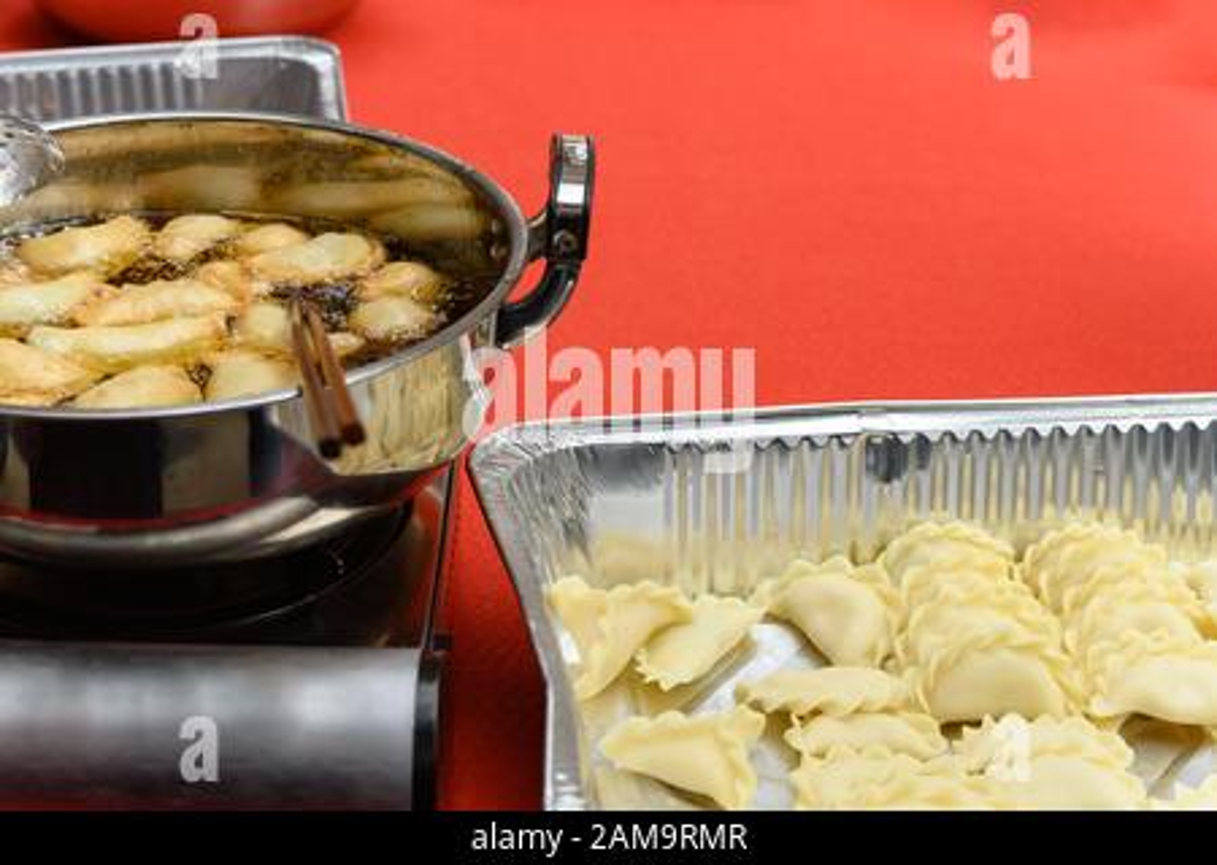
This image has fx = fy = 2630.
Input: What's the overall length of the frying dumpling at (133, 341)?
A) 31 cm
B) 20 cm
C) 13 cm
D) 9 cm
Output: D)
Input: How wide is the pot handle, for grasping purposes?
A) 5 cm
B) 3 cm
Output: B)
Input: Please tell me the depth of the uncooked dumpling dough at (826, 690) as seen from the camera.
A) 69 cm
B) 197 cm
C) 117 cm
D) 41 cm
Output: C)
